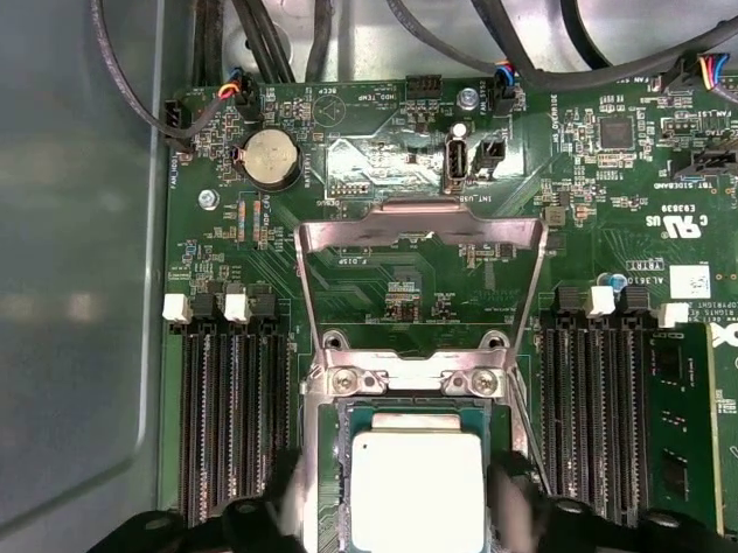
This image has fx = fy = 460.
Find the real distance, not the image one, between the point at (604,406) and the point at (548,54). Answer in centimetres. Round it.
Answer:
13 cm
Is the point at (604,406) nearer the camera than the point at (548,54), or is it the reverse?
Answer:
The point at (604,406)
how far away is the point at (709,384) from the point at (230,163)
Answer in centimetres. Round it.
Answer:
16 cm
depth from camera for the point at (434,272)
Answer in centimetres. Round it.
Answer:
16 cm
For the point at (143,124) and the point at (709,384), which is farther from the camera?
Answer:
The point at (143,124)
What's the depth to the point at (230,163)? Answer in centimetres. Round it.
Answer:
17 cm
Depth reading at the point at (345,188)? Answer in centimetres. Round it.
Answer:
17 cm
